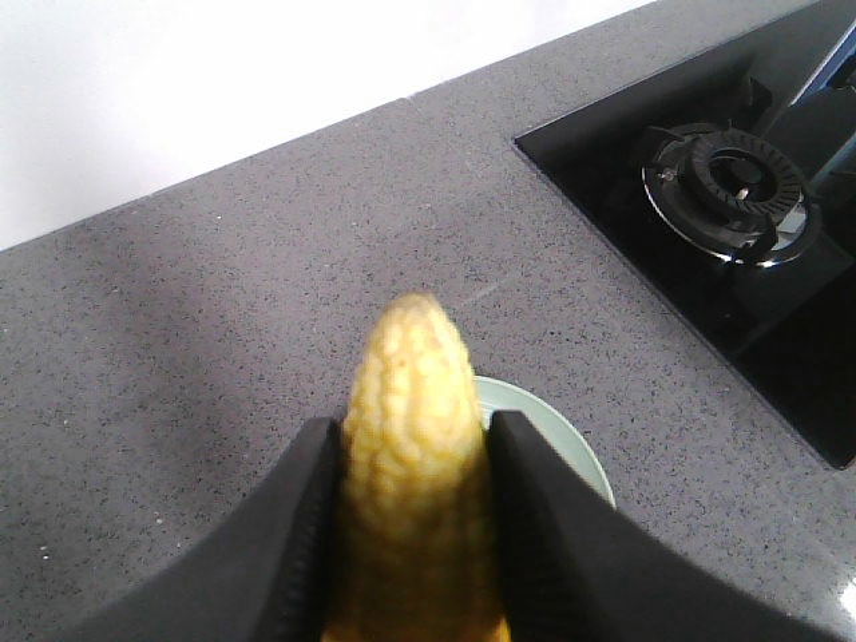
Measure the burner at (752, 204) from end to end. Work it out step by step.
True size ~ 19.1 cm
Endpoints: (638, 147), (816, 236)
Size in pixels = sqrt((816 - 638)**2 + (236 - 147)**2) = 199 px
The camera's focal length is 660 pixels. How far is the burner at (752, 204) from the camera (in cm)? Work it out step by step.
Depth = focal length * true size / size in pixels = 660 * 19.1 / 199 = 63.3 cm
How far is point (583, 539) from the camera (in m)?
0.077
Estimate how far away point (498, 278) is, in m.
0.579
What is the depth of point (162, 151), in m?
0.550
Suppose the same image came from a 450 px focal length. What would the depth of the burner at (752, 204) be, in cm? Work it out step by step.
Depth = focal length * true size / size in pixels = 450 * 19.1 / 199 = 43.2 cm
